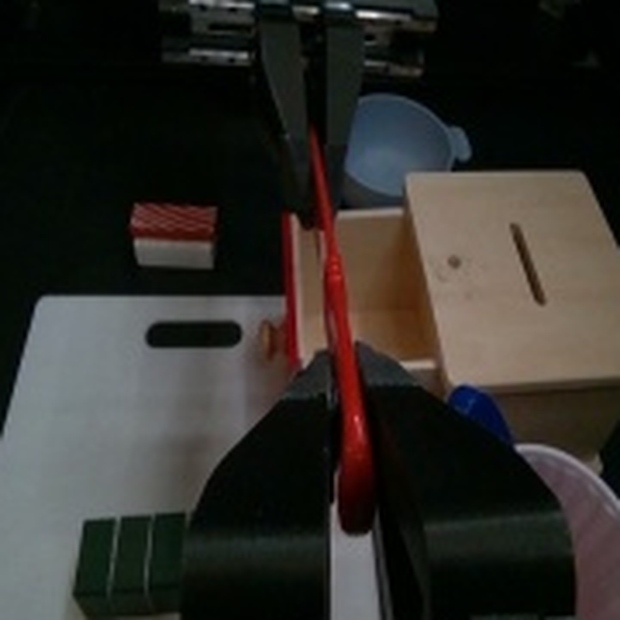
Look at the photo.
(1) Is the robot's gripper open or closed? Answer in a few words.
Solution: Closed on an object
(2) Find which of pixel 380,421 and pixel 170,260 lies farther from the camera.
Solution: pixel 170,260
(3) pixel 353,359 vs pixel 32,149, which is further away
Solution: pixel 32,149
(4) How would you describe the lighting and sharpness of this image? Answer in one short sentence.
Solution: The image is dimly lit and somewhat blurry.
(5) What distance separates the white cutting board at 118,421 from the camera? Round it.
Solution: 41cm
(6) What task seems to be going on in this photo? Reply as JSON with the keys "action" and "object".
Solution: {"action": "holding or moving an object with the gripper", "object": "long, thin red item"}
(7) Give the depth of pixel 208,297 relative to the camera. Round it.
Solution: 47cm
